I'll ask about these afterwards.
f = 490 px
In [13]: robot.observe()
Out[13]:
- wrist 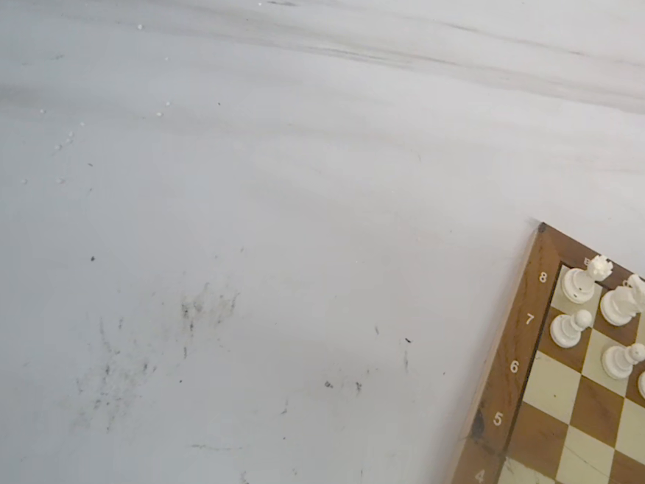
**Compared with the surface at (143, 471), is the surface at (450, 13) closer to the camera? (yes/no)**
No

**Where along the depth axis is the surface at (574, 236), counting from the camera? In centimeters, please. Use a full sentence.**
The z-distance from the camera to the surface at (574, 236) is 27.1 cm.

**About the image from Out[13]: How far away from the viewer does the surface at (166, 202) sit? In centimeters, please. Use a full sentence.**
The camera sees the surface at (166, 202) at a depth of 26.6 cm.

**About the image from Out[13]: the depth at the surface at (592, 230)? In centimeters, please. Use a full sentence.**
The distance from the camera to the surface at (592, 230) comes out to 27.4 cm.

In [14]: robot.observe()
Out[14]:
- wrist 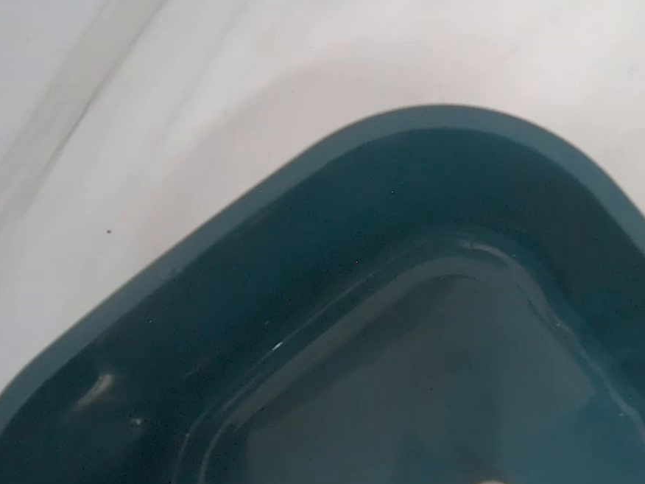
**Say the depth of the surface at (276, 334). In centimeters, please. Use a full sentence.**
The surface at (276, 334) appears at a camera distance of 16.5 cm.

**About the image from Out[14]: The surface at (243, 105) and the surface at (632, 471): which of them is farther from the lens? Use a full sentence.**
Between the surface at (243, 105) and the surface at (632, 471), the greater distance from the camera belongs to the surface at (243, 105).

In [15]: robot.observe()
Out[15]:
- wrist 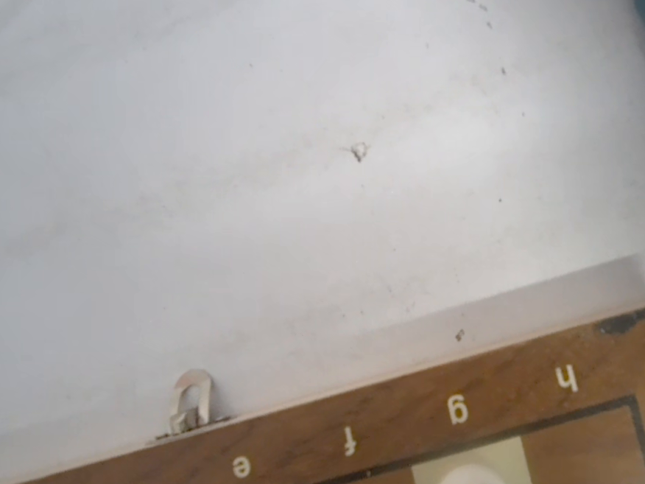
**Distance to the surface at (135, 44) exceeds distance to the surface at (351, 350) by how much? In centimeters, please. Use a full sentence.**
How much farther the surface at (135, 44) is than the surface at (351, 350) from the camera: 2.7 cm.

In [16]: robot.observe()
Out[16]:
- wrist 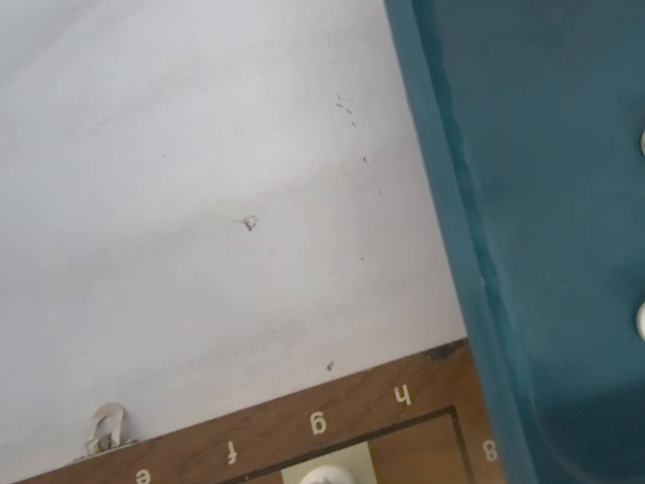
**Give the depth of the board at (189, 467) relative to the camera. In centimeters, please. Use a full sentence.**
From where the picture was taken, the board at (189, 467) is about 15.5 cm away.

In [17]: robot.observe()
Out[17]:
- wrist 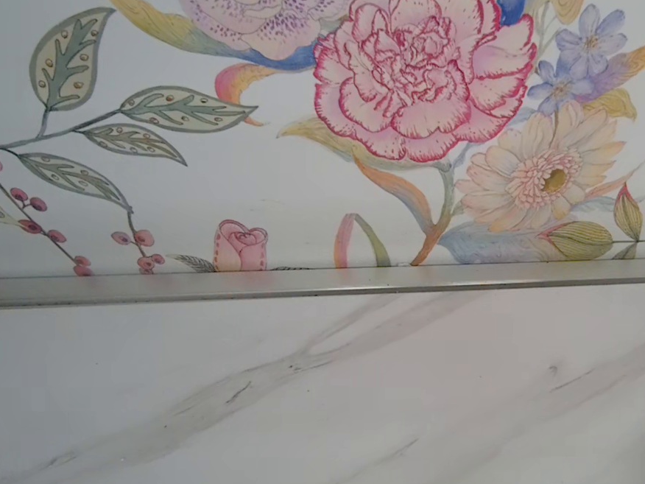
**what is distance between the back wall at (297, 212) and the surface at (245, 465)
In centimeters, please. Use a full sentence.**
The back wall at (297, 212) and the surface at (245, 465) sit about 19.3 cm from each other.

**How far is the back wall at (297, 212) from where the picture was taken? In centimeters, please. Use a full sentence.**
The estimated depth of the back wall at (297, 212) from the camera is 44.8 cm.

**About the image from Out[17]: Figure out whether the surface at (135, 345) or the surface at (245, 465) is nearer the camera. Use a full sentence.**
Depth-wise, of the surface at (245, 465) and the surface at (135, 345), the nearer is the surface at (245, 465).

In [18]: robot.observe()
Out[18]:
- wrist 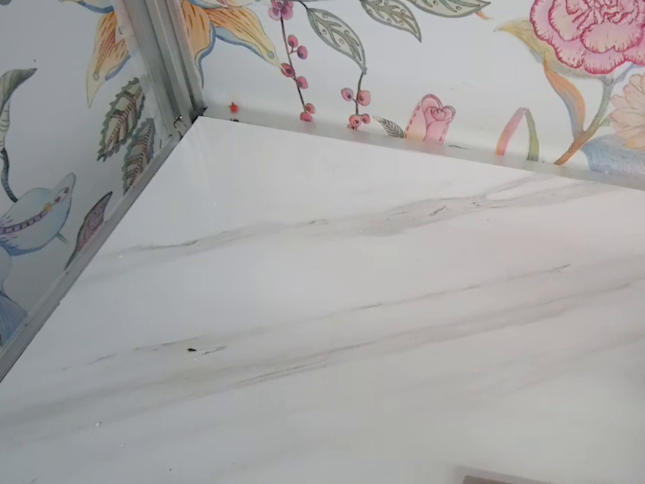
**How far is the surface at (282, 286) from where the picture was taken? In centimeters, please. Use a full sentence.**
By my estimate, the surface at (282, 286) is 43.0 cm from the camera.

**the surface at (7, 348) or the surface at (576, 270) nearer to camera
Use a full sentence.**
Of the surface at (7, 348) and the surface at (576, 270), the one in front from the camera's view is the surface at (576, 270).

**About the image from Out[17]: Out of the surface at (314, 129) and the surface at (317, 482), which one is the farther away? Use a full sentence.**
Of the surface at (314, 129) and the surface at (317, 482), the one farther from the camera is the surface at (314, 129).

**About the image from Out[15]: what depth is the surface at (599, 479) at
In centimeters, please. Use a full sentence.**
Relative to the camera, the surface at (599, 479) sits at a depth of 9.5 cm.

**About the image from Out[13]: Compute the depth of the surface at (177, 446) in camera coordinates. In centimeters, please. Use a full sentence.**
From where the picture was taken, the surface at (177, 446) is about 21.9 cm away.

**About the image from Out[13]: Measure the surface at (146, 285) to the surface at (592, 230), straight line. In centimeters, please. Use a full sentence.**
The 3D distance between the surface at (146, 285) and the surface at (592, 230) comes to 23.9 cm.

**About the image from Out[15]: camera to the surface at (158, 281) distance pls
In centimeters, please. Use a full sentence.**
The estimated depth of the surface at (158, 281) from the camera is 14.8 cm.

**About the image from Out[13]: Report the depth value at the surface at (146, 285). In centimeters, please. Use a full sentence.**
Measured from the camera, the surface at (146, 285) is 24.8 cm away.

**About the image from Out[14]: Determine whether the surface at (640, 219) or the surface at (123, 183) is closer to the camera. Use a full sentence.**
Of the surface at (640, 219) and the surface at (123, 183), the lower depth value goes to the surface at (640, 219).

